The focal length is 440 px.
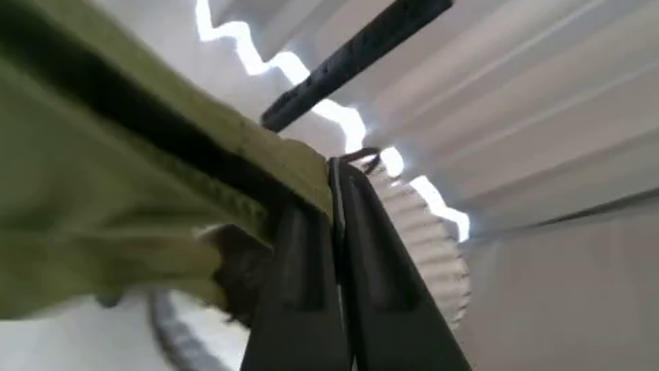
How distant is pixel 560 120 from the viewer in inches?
46.39

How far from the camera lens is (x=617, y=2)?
36.63 inches

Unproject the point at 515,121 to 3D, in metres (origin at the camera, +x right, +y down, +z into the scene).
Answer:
(0.502, -0.173, 1.230)

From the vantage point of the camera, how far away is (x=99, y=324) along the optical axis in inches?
30.98

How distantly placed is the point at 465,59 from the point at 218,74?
2.139ft

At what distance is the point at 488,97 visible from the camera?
1.20 meters

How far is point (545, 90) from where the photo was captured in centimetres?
113.0

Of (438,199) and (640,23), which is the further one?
(438,199)

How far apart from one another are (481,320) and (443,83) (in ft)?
2.26

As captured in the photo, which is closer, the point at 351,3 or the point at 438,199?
the point at 351,3

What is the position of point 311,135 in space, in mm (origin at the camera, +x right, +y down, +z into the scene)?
(-54, -156, 1364)

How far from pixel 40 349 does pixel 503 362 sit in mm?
1098

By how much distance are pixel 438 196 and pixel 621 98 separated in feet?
2.00

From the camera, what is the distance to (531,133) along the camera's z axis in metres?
1.24

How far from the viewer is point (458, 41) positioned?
3.662 ft

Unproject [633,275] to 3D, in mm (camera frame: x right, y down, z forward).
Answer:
(741, 219, 1125)

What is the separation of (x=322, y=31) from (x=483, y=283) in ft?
2.92

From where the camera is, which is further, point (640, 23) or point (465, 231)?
point (465, 231)

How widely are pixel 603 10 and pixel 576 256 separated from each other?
63.7cm

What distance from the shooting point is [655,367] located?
3.269 ft

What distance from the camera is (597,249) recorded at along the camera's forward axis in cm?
121.8
